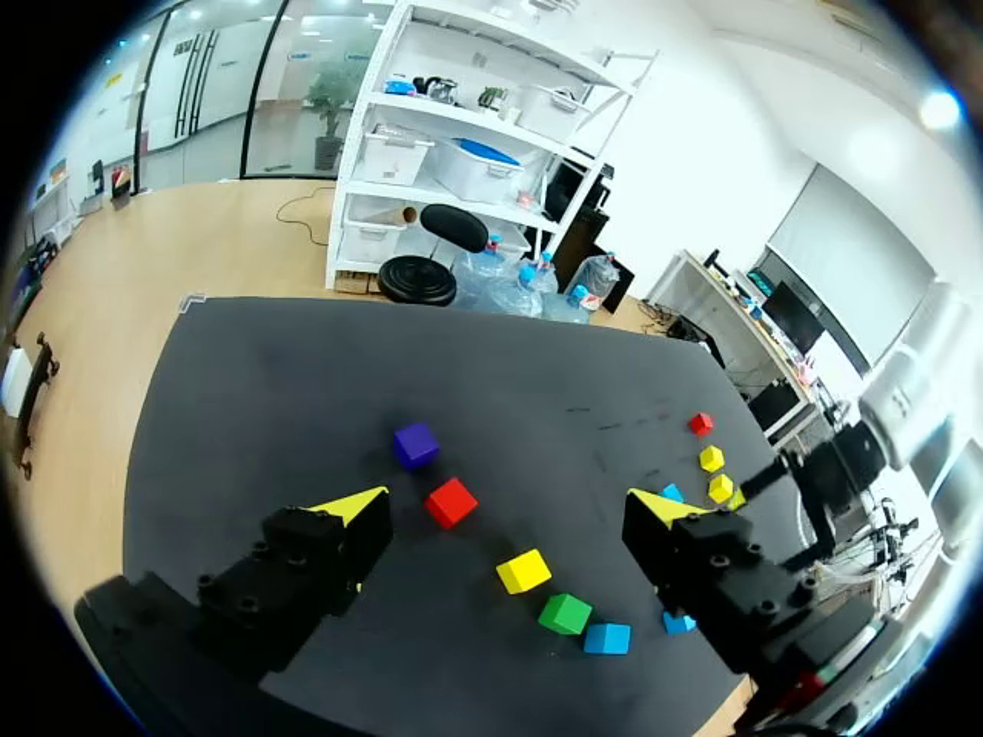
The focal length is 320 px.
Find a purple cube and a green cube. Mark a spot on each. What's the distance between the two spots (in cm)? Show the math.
Purple cube: pixel (418, 449), depth ~ 26.8 cm
Green cube: pixel (564, 614), depth ~ 21.1 cm
Gap in the image plane ~ 18.3 cm
Depth gap = 26.8 - 21.1 = 5.7 cm
Straight-line distance = sqrt(gap in the image plane**2 + depth gap**2) = sqrt(18.3**2 + 5.7**2) = 19.2 cm
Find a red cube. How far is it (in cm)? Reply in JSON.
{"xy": [452, 502], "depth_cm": 24.8}
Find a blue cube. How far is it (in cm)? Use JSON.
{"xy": [605, 637], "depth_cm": 20.3}
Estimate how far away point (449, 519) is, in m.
0.24
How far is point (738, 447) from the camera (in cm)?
55.2
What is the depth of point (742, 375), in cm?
252.4
